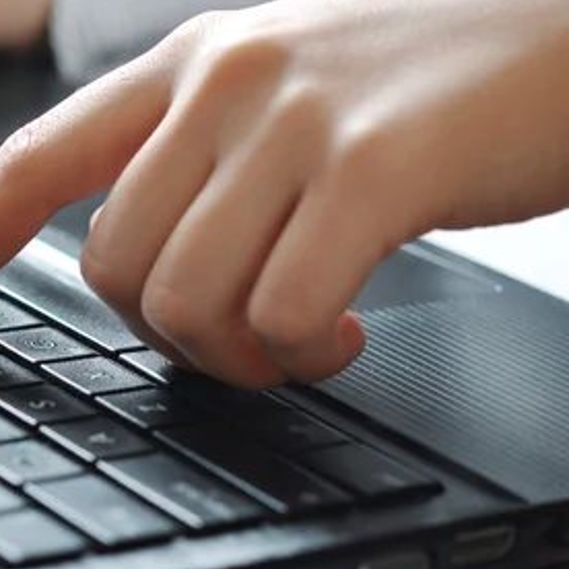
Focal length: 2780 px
[INFO] distance from camera to the black key seen at (x=256, y=471) (millimetres): 485
